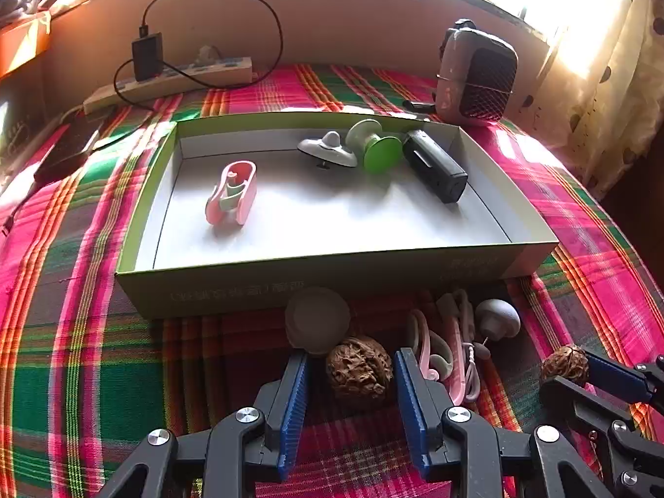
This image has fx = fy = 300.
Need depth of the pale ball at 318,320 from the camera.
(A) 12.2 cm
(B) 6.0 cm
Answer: (A)
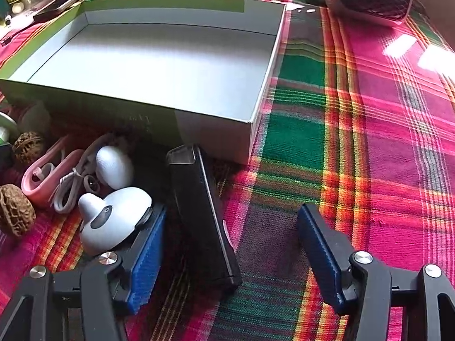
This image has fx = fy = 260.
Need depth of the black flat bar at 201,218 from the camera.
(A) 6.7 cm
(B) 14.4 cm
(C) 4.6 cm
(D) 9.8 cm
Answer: (D)
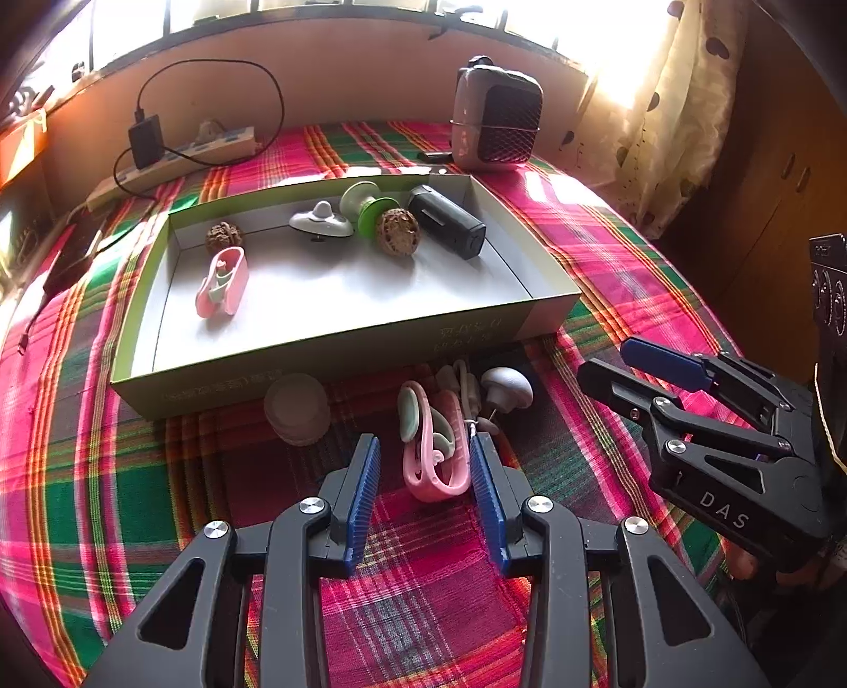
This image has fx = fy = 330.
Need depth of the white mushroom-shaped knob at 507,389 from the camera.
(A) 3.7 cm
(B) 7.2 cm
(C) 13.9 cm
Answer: (C)
